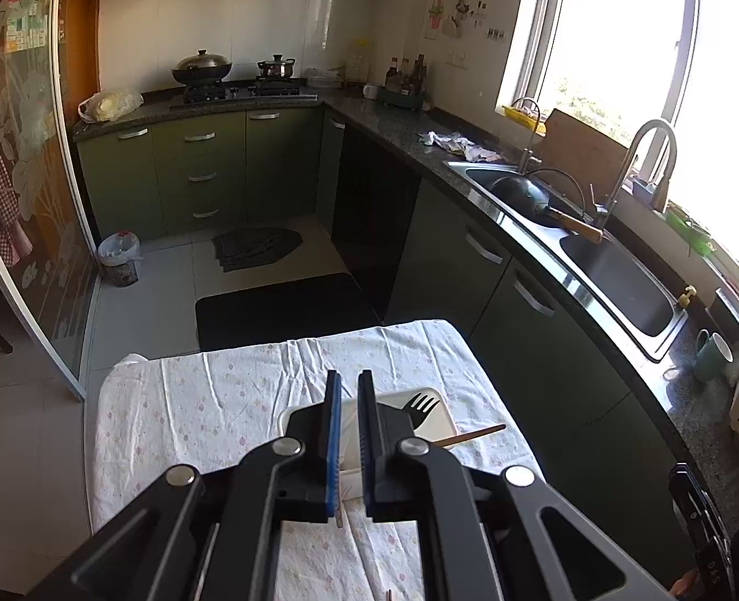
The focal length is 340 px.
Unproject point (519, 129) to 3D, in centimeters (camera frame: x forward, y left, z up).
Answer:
(118.8, -63.9, 70.9)

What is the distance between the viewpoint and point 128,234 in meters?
1.406

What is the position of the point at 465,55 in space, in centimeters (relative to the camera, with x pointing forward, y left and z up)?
(127.2, -48.7, 118.0)

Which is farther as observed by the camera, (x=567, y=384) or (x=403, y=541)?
(x=567, y=384)

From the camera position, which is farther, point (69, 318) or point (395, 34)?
point (395, 34)

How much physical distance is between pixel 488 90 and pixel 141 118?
1587mm

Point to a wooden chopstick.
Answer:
(469, 437)

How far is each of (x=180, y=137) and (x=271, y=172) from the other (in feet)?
1.758

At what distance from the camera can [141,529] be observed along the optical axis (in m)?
0.046

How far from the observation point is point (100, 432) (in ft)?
1.055

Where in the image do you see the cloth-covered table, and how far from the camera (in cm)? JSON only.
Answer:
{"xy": [219, 405], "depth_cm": 40.4}

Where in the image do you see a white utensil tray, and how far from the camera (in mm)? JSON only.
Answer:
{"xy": [436, 420], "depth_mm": 289}

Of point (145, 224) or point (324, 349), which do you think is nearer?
point (324, 349)

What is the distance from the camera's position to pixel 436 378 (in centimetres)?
49.7

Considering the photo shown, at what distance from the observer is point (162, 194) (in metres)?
1.433

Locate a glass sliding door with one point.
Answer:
(16,173)

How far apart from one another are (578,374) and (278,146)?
63.81 inches

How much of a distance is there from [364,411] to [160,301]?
5.370ft

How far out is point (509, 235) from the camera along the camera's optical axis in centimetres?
70.9

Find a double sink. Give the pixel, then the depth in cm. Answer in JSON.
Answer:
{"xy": [620, 272], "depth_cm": 81.1}

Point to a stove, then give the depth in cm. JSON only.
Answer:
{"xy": [241, 88], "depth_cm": 150.3}

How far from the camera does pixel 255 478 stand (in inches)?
2.55

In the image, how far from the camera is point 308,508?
0.064 metres
